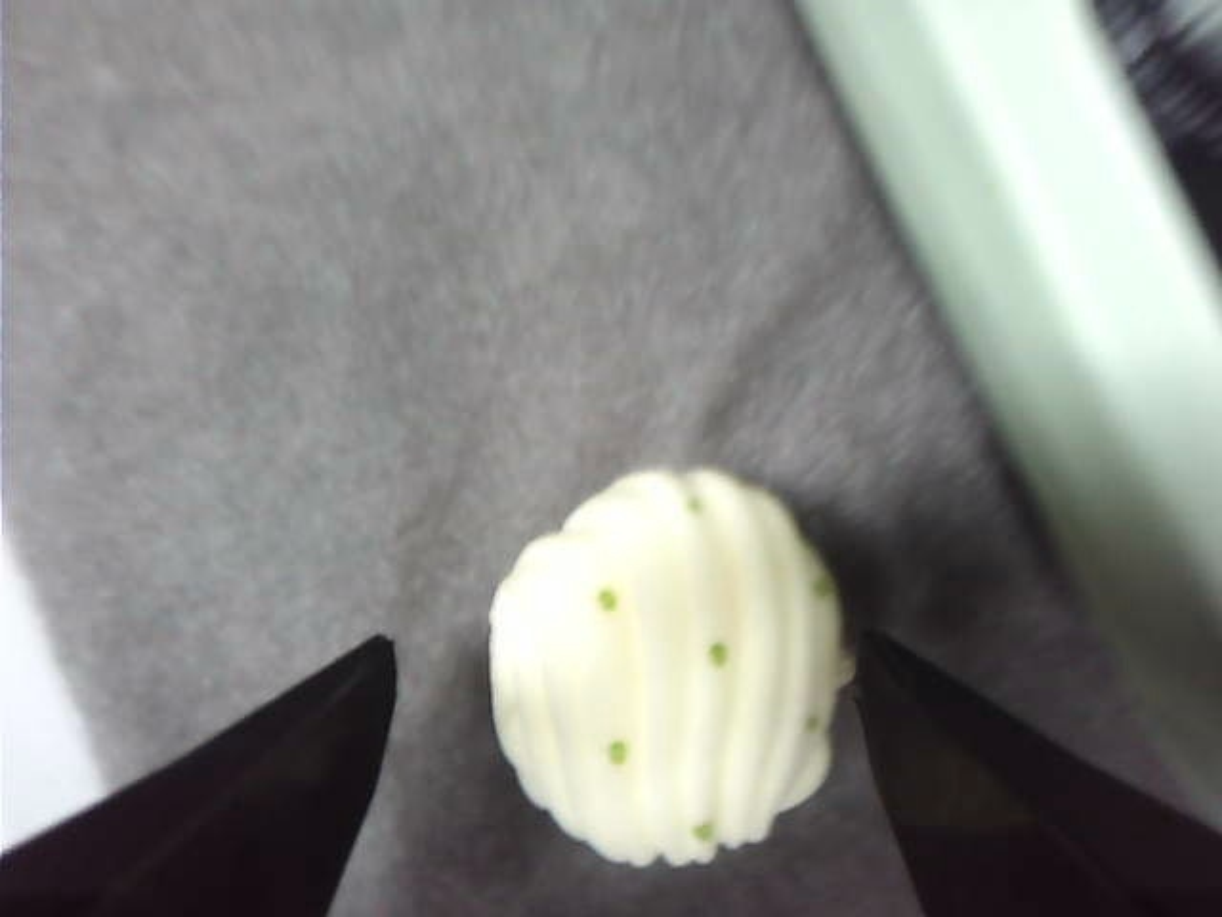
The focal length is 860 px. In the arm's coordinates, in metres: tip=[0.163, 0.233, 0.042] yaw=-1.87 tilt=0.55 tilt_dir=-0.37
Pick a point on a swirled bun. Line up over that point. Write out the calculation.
Swirled bun: at (665, 660)
Where the gripper would land: (633, 662)
Gap right in the image ≈ 0.004 m
Gap up in the image ≈ 0.001 m
Image right, in the arm's axes = (cos(yaw), sin(yaw)) = (cos(-1.87), sin(-1.87)) = (-0.295, -0.956)
Image up, in the arm's axes = (-sin(yaw), cos(yaw)) = (0.956, -0.295)
Move = gap right · image right + gap up · image up = 0.004 · (-0.295, -0.956) + 0.001 · (0.956, -0.295) = (0.000, -0.004) m
Target = tip + move = (0.163, 0.233) + (0.000, -0.004) = (0.163, 0.229) m
Distance to move = √(0.000² + (-0.004)²) = 0.004 m
Lined up before moving (within 0.02 m)? 0.004 < 0.02, so yes
